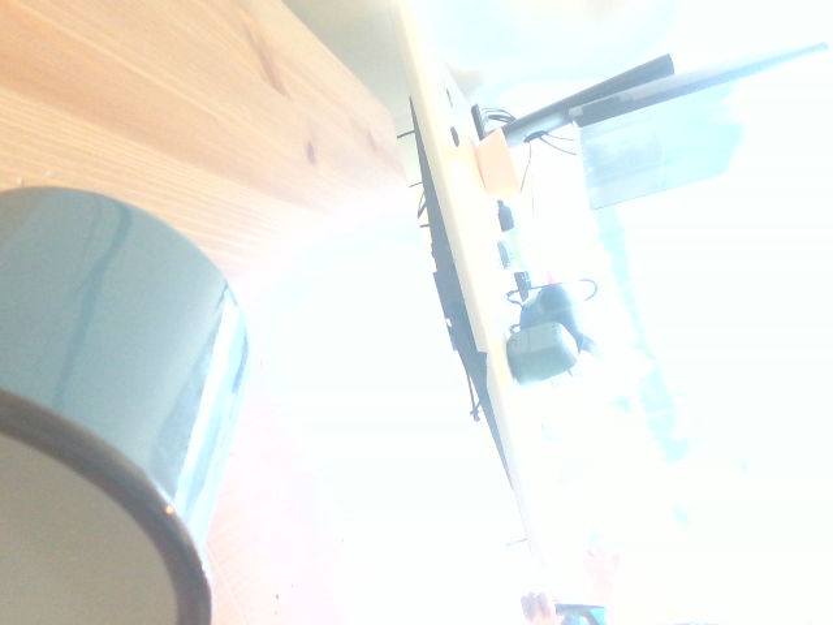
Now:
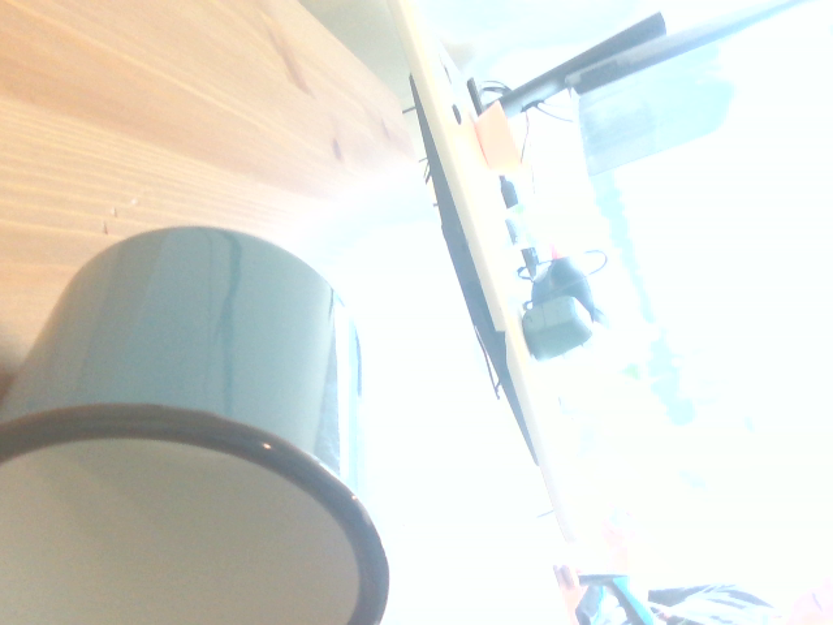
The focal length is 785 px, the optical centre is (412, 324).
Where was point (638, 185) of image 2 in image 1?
[642, 223]
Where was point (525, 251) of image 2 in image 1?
[517, 275]
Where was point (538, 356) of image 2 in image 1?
[520, 379]
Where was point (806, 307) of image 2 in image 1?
[805, 356]
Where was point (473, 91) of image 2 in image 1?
[476, 118]
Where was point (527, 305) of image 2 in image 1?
[514, 328]
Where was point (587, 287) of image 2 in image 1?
[575, 314]
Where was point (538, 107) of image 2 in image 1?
[542, 138]
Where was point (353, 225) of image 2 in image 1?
[320, 230]
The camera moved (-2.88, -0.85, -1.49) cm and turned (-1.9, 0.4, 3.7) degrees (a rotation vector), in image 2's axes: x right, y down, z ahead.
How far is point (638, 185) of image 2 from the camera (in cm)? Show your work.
Match in image 1: (642, 223)
Lens distortion: small
Corrected for the turn = (642, 223) rotated by (1.9, -0.4, -3.7) degrees = (629, 182)
Parallax in x = 629 - 638 = -9 px, too small to triangulate
Estimated depth: about 247.9 cm
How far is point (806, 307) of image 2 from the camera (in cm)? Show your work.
Match in image 1: (805, 356)
Lens distortion: small
Corrected for the turn = (805, 356) rotated by (1.9, -0.4, -3.7) degrees = (798, 305)
Parallax in x = 798 - 806 = -8 px, too small to triangulate
Estimated depth: about 255.8 cm
